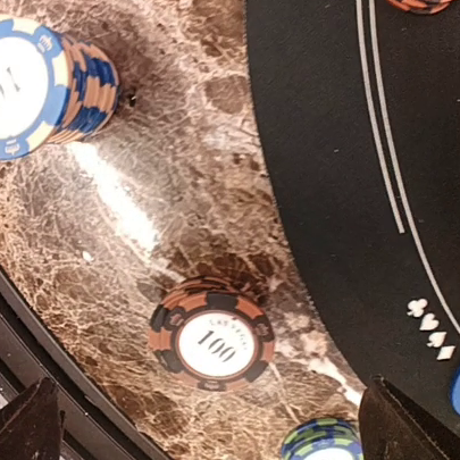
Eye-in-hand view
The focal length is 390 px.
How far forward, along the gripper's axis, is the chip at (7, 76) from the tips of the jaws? The chip at (7, 76) is 1.4 inches ahead.
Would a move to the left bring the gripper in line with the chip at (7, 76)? Yes.
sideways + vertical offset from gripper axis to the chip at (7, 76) Move the gripper 2.2 inches to the left and 3.2 inches up.
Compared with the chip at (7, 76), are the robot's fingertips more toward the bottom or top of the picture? The robot's fingertips are nearer the bottom of the picture than the chip at (7, 76).
